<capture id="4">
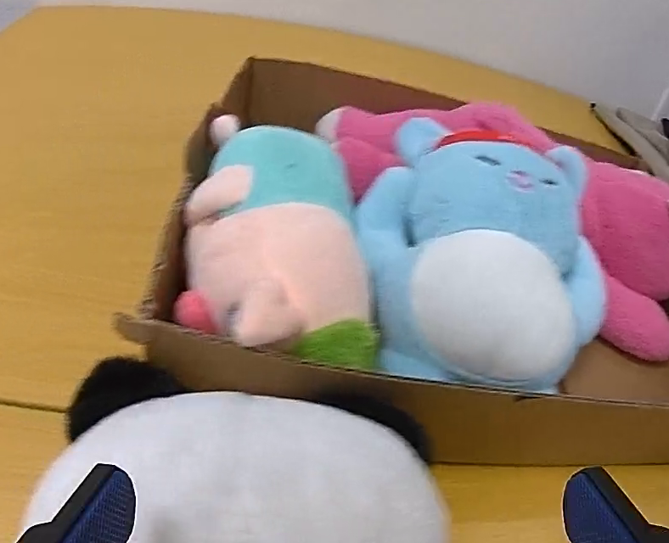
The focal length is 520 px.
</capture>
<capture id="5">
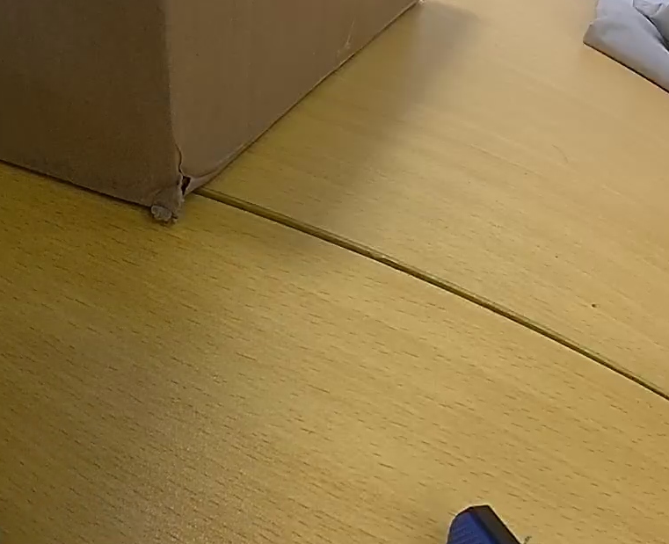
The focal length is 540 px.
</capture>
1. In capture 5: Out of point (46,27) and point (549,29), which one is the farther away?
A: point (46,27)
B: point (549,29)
B: point (549,29)
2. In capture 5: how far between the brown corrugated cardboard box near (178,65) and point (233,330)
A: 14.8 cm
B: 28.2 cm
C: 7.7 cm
C: 7.7 cm
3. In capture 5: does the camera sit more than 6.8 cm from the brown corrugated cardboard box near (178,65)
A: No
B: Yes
B: Yes
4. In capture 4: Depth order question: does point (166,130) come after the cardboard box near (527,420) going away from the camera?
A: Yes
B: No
A: Yes
